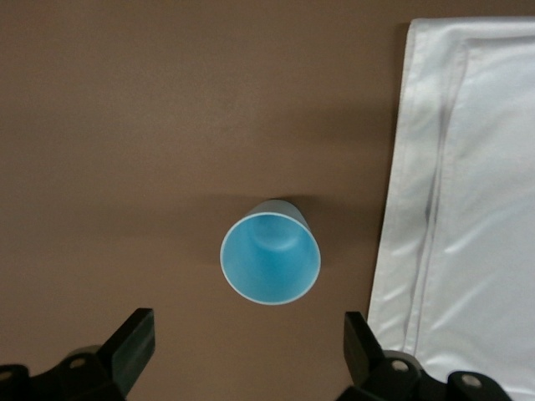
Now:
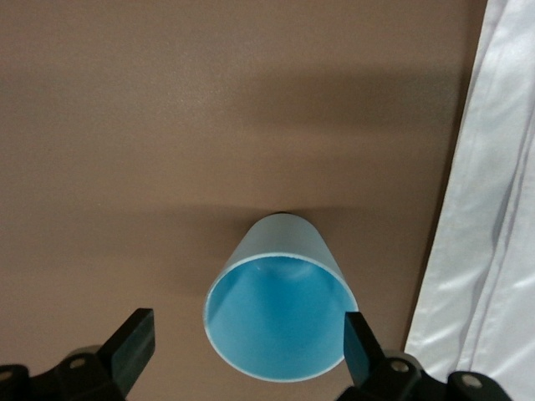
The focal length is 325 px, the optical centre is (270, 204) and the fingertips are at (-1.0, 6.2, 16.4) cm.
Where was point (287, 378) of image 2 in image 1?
[275, 301]
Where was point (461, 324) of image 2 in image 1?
[410, 283]
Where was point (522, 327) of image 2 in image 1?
[454, 284]
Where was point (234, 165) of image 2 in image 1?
[240, 166]
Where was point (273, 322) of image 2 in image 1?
[267, 275]
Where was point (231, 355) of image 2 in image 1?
[239, 287]
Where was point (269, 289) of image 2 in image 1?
[265, 254]
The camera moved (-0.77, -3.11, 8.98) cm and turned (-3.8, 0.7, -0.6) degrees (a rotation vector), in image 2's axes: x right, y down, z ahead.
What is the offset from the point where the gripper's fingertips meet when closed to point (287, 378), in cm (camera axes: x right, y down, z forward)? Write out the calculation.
In image 1: (275, 301)
Lens distortion: small
With the camera's turn undone = (275, 301) rotated by (3.8, -0.7, 0.6) degrees = (270, 278)
Shift in y = 278 − 378 = -100 px
Pixels from centre = 278 − 204 = 74 px
Depth = (focal length × move down − pixels from centre × move ahead) / shift = (325 × (-3.11) − 74 × 8.98) / (-100) = (-1010.75 − 664.52) / (-100) = -1675.27 / (-100) = 16.8 cm
Right of the camera = (x − centre x) × depth / focal length = (287 − 270) × 16.8 / 325 = 0.9 cm
Down from the camera = (y − centre y) × depth / focal length = (378 − 204) × 16.8 / 325 = 9.0 cm
Offset = (right, down, depth) − fingertips = (0.9, 9.0, 16.8) − (-1.0, 6.2, 16.4) = (1.9, 2.8, 0.4) cm
Between the fingers? no
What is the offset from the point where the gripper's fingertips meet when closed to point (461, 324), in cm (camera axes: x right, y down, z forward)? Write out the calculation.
In image 1: (410, 283)
Lens distortion: small
With the camera's turn undone = (410, 283) rotated by (3.8, -0.7, 0.6) degrees = (403, 262)
Shift in y = 262 − 324 = -62 px
Pixels from centre = 262 − 204 = 58 px
Depth = (focal length × move down − pixels from centre × move ahead) / shift = (325 × (-3.11) − 58 × 8.98) / (-62) = (-1010.75 − 520.84) / (-62) = -1531.59 / (-62) = 24.7 cm
Right of the camera ≈ 14.7 cm
Down from the camera ≈ 9.3 cm
Offset = (right, down, depth) − fingertips = (14.7, 9.3, 24.7) − (-1.0, 6.2, 16.4) = (15.7, 3.1, 8.3) cm
Between the fingers? no
